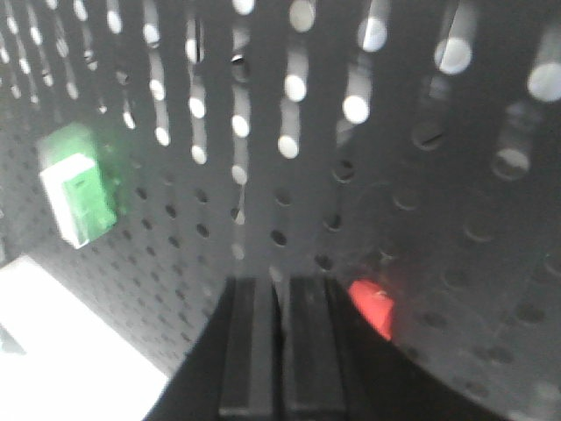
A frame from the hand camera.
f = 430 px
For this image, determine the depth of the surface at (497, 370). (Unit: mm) approx. 127 millimeters
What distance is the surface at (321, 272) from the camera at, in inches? approx. 5.9 inches
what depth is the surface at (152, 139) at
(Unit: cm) approx. 17.0 centimeters
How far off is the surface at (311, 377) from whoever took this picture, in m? approx. 0.074 meters
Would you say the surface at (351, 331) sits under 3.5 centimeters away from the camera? no
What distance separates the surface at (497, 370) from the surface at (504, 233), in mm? approx. 47 millimeters
